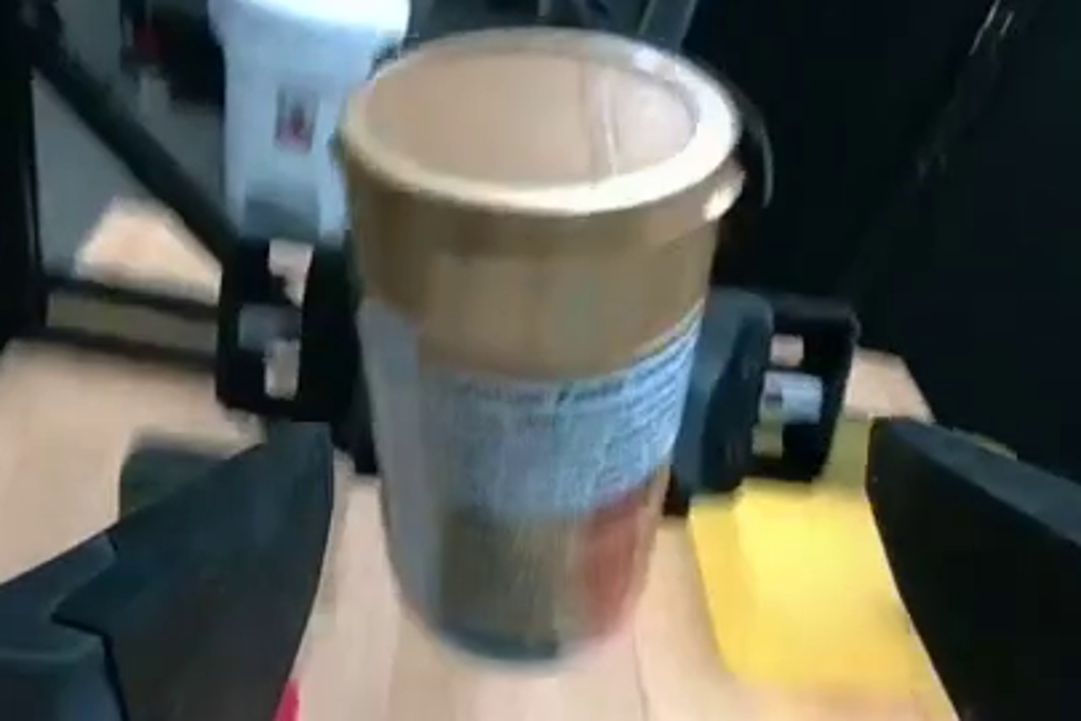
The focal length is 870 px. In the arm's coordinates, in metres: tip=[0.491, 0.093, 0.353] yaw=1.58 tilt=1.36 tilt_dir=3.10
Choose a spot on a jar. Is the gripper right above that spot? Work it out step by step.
Jar: pixel (532, 361)
Where the gripper would land: below the image
Error right in the image ≈ -0.007 m
Error up in the image ≈ 0.023 m
Image right, in the arm's axes = (cos(yaw), sin(yaw)) = (cos(1.58), sin(1.58)) = (-0.009, 1.000)
Image up, in the arm's axes = (-sin(yaw), cos(yaw)) = (-1.000, -0.009)
Move = error right * image right + error up * image up = -0.007 * (-0.009, 1.000) + 0.023 * (-1.000, -0.009) = (-0.023, -0.007) m
Goal = tip + move = (0.491, 0.093) + (-0.023, -0.007) = (0.468, 0.086) m
Length of the move = sqrt((-0.023)^2 + (-0.007)^2) = 0.024 m
Lined up (within 0.02 m)? 0.024 >= 0.02, so no
